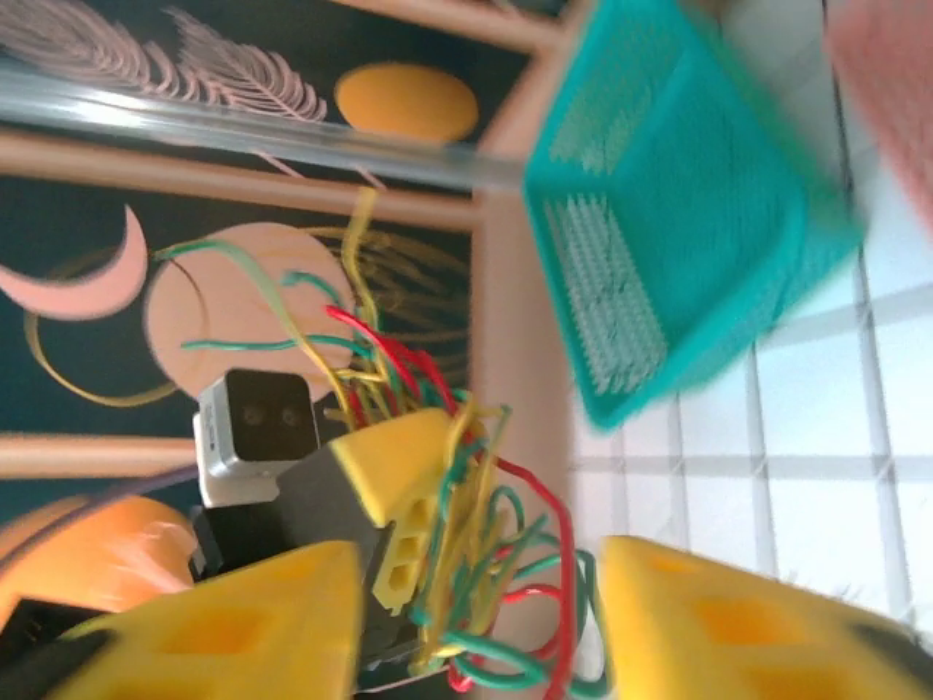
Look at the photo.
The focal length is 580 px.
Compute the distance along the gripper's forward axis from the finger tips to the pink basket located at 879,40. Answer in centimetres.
29.8
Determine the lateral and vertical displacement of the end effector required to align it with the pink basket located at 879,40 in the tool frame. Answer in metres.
right by 0.228, up by 0.088
